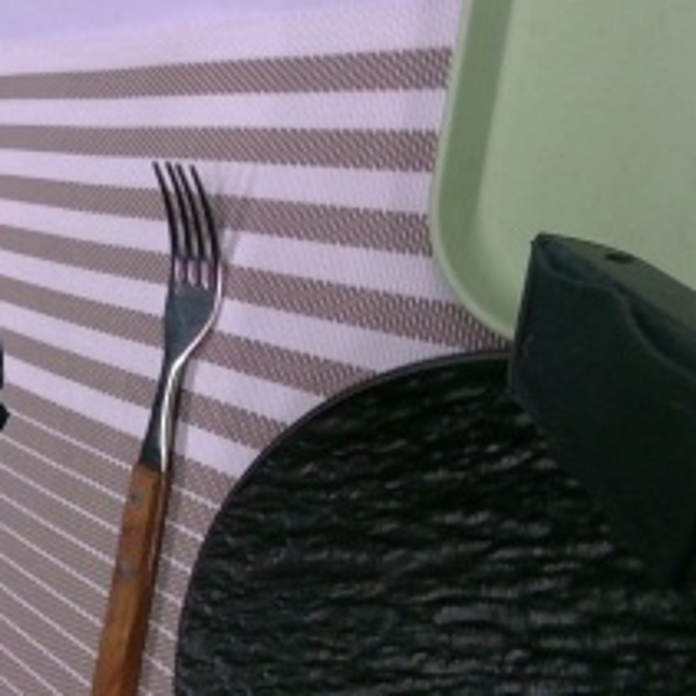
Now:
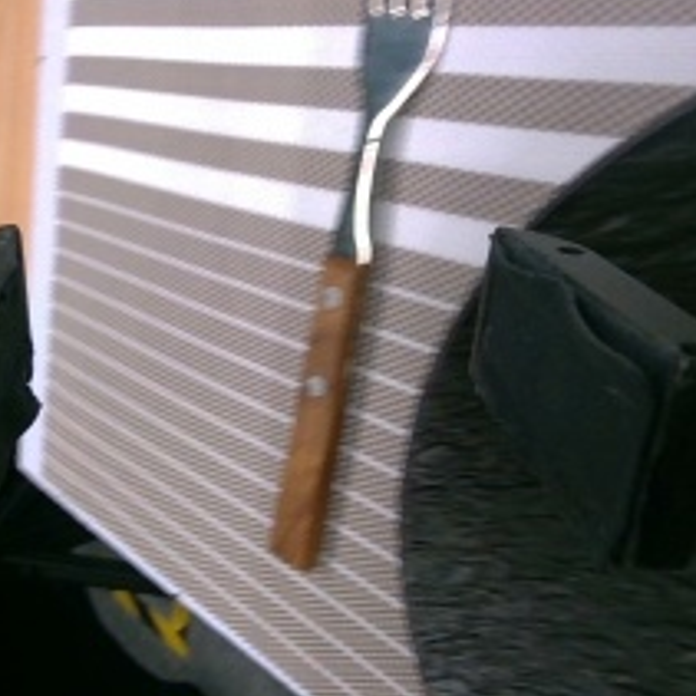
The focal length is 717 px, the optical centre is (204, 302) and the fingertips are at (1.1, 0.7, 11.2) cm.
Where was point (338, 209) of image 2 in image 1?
[148, 423]
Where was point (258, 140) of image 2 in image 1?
[94, 359]
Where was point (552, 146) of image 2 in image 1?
[287, 396]
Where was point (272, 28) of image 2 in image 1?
[105, 274]
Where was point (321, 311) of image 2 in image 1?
[129, 509]
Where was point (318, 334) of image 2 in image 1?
[128, 526]
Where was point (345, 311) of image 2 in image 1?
[148, 509]
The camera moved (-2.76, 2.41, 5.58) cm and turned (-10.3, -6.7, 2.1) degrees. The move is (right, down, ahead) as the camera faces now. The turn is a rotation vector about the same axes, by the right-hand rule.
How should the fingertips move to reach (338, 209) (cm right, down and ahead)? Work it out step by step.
In image 1: (148, 423)
Lens distortion: small
Corrected for the turn = (148, 423) rotated by (10.3, 6.7, -2.1) degrees = (234, 293)
Disparity in x = 234 − 338 = -104 px
Pixels from centre = 234 − 204 = 30 px
Depth = (focal length × move right − pixels from centre × move ahead) ÷ disparity = (717 × (-2.76) − 30 × 5.58) ÷ (-104) = (-1978.92 − 167.4) ÷ (-104) = -2146.32 ÷ (-104) = 20.6 cm
Right of the camera = (x − centre x) × depth ÷ focal length = (338 − 204) × 20.6 ÷ 717 = 3.8 cm
Down from the camera = (y − centre y) × depth ÷ focal length = (209 − 302) × 20.6 ÷ 717 = -2.7 cm
Offset = (right, down, depth) − fingertips = (3.8, -2.7, 20.6) − (1.1, 0.7, 11.2) = (2.7, -3.4, 9.4) cm
Between the fingers? no
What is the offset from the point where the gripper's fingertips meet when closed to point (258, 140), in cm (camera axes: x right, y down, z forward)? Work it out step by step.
In image 1: (94, 359)
Lens distortion: small
Corrected for the turn = (94, 359) rotated by (10.3, 6.7, -2.1) degrees = (179, 232)
Disparity in y = 232 − 140 = 92 px
Pixels from centre = 232 − 302 = -70 px
Depth = (focal length × move down − pixels from centre × move ahead) ÷ disparity = (717 × 2.41 − (-70) × 5.58) ÷ 92 = (1727.97 − (-390.6)) ÷ 92 = 2118.57 ÷ 92 = 23.0 cm
Right of the camera = (x − centre x) × depth ÷ focal length = (258 − 204) × 23.0 ÷ 717 = 1.7 cm
Down from the camera = (y − centre y) × depth ÷ focal length = (140 − 302) × 23.0 ÷ 717 = -5.2 cm
Offset = (right, down, depth) − fingertips = (1.7, -5.2, 23.0) − (1.1, 0.7, 11.2) = (0.6, -5.9, 11.8) cm
Between the fingers? no
